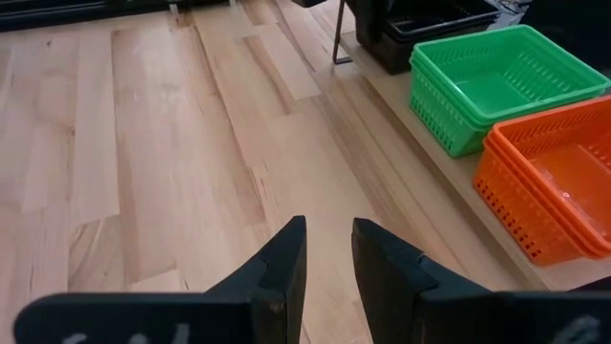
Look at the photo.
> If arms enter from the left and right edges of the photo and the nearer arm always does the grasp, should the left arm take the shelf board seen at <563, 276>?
No.
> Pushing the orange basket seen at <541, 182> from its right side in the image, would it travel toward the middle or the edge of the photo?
The middle.
